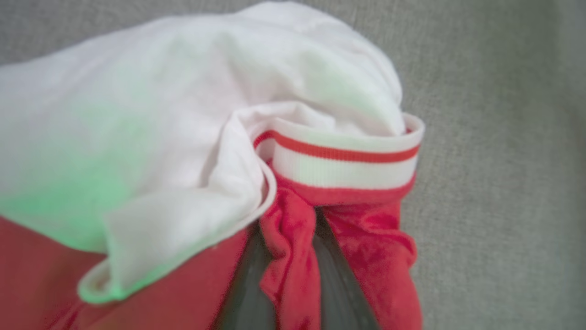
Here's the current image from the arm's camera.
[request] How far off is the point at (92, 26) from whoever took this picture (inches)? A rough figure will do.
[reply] 3 in
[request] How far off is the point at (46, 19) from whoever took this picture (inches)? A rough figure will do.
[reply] 3 in
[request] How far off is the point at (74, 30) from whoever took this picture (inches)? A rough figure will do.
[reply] 3 in
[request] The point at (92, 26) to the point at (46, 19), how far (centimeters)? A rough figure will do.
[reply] 2 cm
